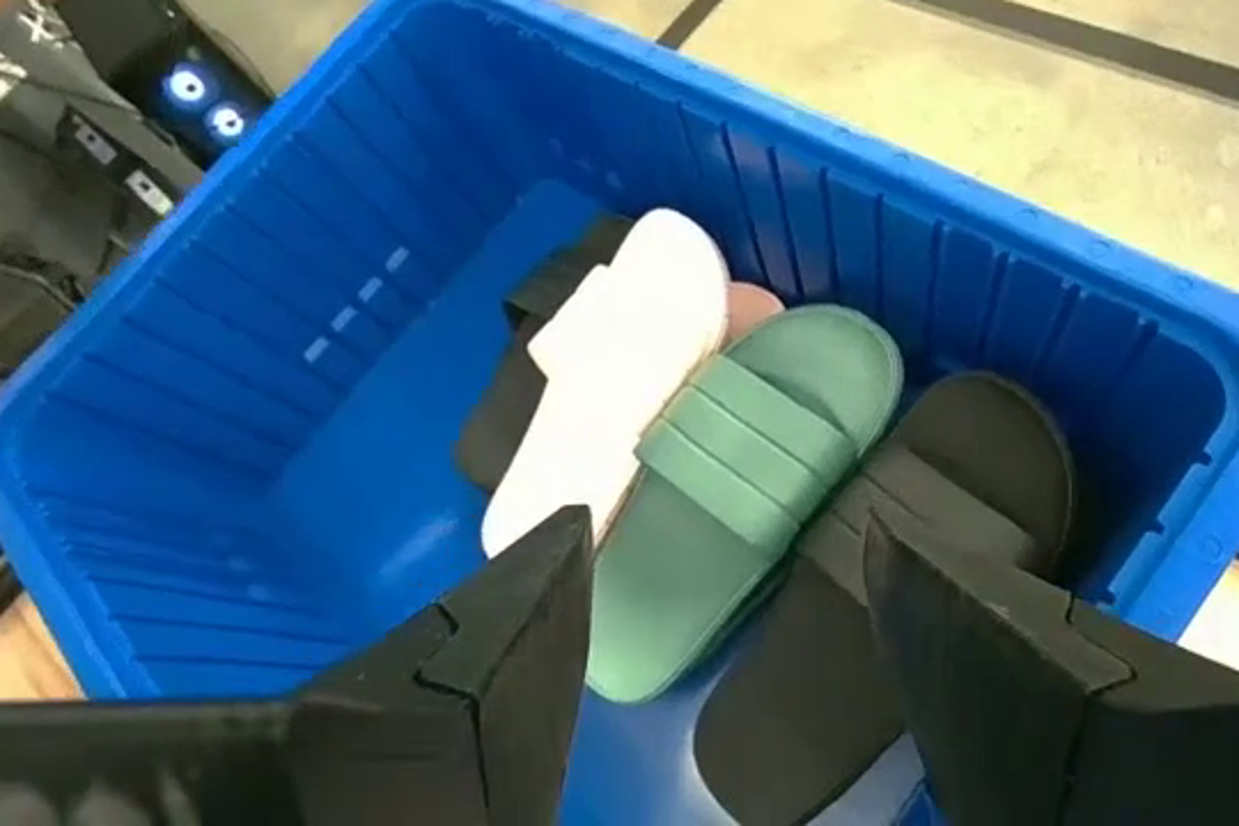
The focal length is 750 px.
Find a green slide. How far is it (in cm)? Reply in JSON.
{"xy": [737, 469], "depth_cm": 37.8}
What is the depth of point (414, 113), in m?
0.542
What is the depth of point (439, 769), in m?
0.048
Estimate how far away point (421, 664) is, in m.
0.061
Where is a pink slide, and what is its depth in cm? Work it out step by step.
Pixel: (613, 379)
Opposite edges: (482, 547), (716, 247)
Span in pixels = √((716 − 482)² + (547 − 247)²) = 380 px
Actual span ≈ 23.4 cm
Distance from the camera = focal length × actual span ÷ span in pixels = 750 × 23.4 ÷ 380 = 46.2 cm
